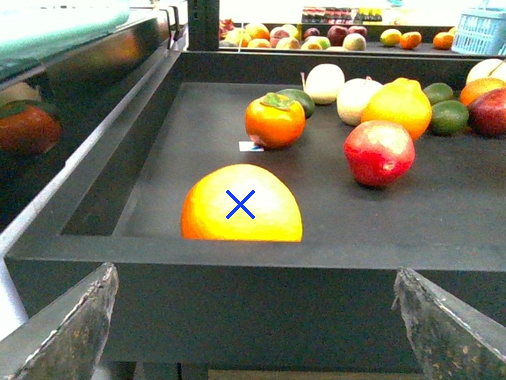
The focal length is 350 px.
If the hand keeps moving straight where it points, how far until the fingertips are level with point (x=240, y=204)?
Still 4.6 in.

